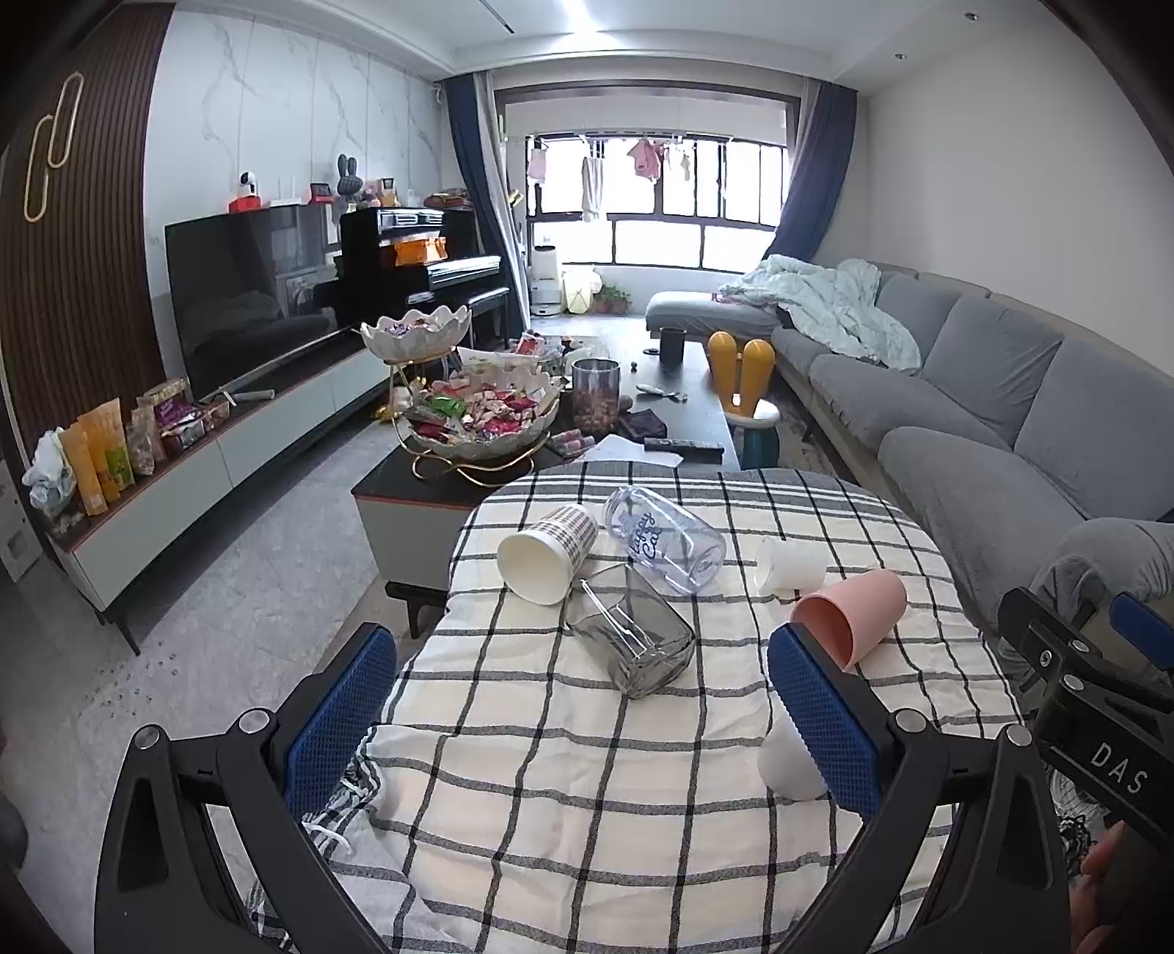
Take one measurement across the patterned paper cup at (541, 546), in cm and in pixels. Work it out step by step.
Actual span ≈ 6.5 cm
Edge pixels: (514, 533), (581, 566)
Span in pixels = √((581 − 514)² + (566 − 533)²) = 75 px
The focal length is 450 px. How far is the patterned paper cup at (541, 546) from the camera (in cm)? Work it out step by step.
Depth = focal length × actual span ÷ span in pixels = 450 × 6.5 ÷ 75 = 39.0 cm
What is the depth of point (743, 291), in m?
2.528
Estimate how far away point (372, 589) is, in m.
1.102
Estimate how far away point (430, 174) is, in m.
2.691
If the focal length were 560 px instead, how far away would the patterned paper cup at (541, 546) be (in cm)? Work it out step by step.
Depth = focal length × actual span ÷ span in pixels = 560 × 6.5 ÷ 75 = 48.5 cm
